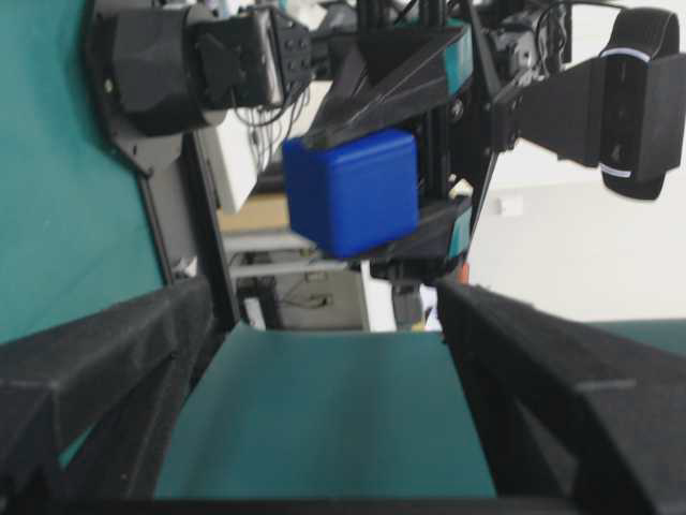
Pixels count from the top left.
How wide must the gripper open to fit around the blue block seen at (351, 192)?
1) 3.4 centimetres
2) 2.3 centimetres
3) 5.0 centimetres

3) 5.0 centimetres

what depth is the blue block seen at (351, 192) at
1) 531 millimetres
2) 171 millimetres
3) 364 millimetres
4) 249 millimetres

4) 249 millimetres

